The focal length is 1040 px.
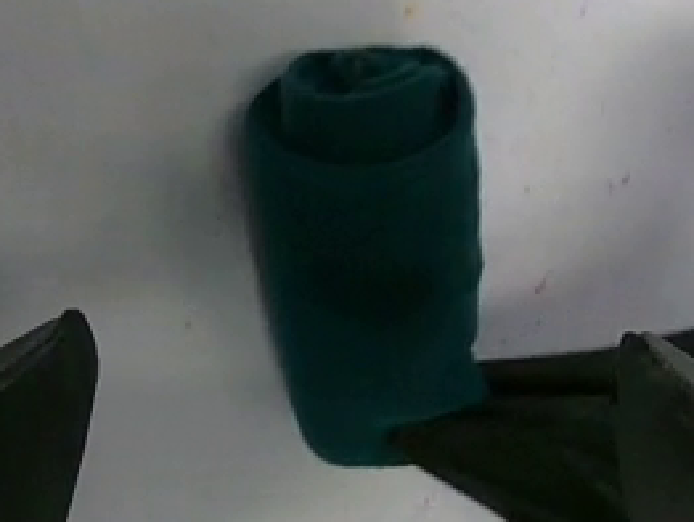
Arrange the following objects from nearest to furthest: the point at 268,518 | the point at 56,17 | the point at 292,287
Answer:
the point at 56,17, the point at 292,287, the point at 268,518

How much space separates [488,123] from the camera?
259 millimetres

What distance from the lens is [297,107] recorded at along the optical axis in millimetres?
196

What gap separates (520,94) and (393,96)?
7.9cm

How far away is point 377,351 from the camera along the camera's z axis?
0.215 meters

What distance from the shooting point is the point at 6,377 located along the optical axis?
0.120 metres

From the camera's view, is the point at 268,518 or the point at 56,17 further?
the point at 268,518

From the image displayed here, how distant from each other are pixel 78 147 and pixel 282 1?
0.171 feet

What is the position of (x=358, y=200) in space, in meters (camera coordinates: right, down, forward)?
(0.002, -0.012, 0.198)

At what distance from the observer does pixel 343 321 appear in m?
0.212

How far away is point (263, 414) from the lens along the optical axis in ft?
0.802

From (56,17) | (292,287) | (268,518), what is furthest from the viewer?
(268,518)

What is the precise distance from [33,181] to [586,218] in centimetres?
15.9

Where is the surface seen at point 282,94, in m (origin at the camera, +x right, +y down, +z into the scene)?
(-0.013, -0.033, 0.205)

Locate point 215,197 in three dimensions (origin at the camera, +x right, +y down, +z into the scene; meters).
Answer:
(-0.027, -0.014, 0.220)

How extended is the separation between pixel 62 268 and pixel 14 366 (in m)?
0.083

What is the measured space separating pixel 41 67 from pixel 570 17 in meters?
0.139

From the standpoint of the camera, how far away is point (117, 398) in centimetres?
22.0

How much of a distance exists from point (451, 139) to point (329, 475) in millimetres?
103

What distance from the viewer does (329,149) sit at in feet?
0.643

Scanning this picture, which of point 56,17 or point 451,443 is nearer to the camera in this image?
point 56,17

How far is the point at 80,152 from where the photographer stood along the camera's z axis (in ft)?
0.655

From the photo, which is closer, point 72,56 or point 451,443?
point 72,56
